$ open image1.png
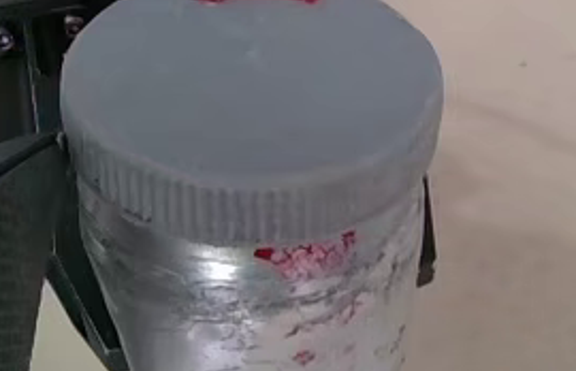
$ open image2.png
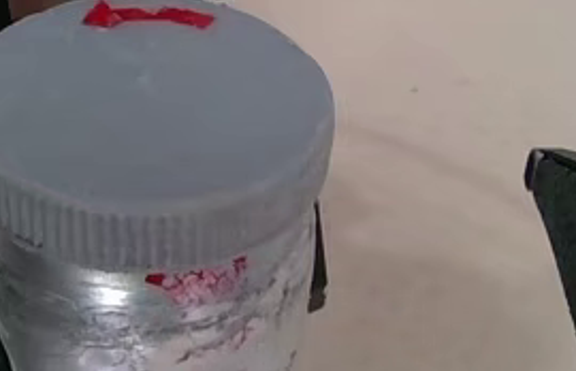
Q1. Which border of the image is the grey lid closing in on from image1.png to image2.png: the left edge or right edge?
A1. left edge

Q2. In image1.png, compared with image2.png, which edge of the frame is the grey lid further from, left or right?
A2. left

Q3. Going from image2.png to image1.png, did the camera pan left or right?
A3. left

